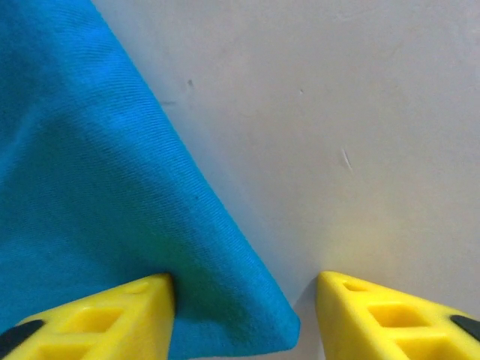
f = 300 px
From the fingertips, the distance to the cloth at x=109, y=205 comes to 4.8 cm.
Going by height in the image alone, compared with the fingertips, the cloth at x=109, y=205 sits higher.
